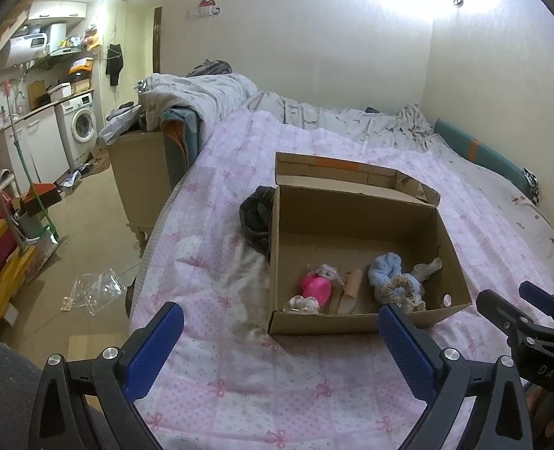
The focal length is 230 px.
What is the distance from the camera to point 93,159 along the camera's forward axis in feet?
6.58

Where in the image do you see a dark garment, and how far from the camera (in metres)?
[255, 220], 0.417 metres

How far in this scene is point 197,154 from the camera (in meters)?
0.57

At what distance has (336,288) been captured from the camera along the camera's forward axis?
0.33 metres

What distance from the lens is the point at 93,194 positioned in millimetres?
1420

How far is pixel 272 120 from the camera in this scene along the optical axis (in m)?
0.90

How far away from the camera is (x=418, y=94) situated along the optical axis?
57.19 inches

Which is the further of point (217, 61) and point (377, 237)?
point (217, 61)

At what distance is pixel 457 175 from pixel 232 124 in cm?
97.1

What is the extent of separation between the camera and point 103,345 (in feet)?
1.61

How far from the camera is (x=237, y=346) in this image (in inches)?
10.12

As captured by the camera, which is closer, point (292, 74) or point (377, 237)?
point (377, 237)

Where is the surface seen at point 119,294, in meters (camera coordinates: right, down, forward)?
(-0.678, 0.289, 0.807)

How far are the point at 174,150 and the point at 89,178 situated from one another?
1.90 meters

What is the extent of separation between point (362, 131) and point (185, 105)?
960 millimetres

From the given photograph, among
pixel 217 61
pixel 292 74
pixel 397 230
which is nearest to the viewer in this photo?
pixel 397 230

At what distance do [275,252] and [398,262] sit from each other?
8.60 inches

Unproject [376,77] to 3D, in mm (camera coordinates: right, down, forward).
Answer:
(752, -1150, 1419)
